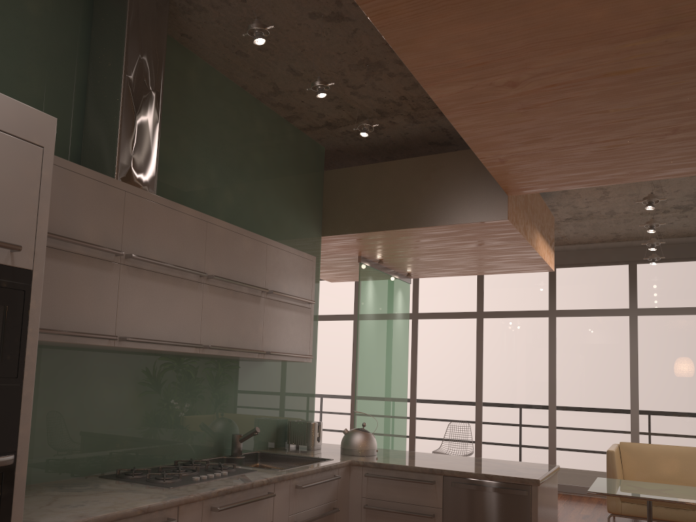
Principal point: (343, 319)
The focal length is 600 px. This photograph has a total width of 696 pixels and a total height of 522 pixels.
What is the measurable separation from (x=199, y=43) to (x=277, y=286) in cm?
153

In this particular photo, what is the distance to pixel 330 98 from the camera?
13.9 ft

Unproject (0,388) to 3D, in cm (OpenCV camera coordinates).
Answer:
(-107, 22, 187)

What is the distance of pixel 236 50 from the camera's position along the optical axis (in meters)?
3.67

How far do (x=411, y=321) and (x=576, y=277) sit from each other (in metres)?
2.49

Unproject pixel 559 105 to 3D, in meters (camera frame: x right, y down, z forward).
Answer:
(1.06, -1.05, 2.93)

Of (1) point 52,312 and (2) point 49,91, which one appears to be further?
(2) point 49,91

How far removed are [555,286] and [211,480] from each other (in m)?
6.63

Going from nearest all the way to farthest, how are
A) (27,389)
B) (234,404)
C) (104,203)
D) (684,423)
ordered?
1. (27,389)
2. (104,203)
3. (234,404)
4. (684,423)

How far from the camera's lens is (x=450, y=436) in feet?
28.2

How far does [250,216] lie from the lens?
420 cm

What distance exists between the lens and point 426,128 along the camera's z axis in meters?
4.70

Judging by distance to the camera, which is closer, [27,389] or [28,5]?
[27,389]

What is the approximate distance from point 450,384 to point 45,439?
22.5 ft

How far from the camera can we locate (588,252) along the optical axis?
26.9ft

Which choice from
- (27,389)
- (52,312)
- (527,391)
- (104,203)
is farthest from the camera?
(527,391)

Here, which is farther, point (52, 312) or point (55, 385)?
point (55, 385)

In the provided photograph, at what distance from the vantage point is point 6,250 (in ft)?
6.21

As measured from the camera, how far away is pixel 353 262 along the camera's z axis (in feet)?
20.2

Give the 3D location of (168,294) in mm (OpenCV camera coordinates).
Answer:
(-862, -122, 2961)

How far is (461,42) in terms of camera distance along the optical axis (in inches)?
95.4

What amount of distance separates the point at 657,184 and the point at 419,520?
416cm

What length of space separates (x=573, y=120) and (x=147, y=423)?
2.80 meters
